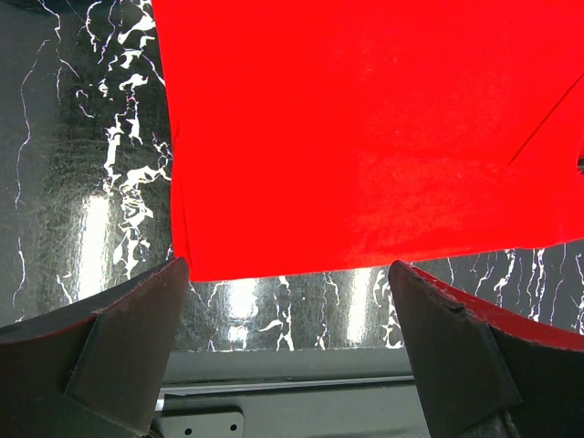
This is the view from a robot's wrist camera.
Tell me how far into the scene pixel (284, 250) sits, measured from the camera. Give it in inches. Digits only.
13
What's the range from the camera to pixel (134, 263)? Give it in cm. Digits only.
30
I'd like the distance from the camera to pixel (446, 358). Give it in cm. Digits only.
10
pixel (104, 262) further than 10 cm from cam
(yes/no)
Yes.
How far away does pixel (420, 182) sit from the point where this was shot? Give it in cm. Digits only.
38
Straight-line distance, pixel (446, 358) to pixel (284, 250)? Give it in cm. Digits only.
24
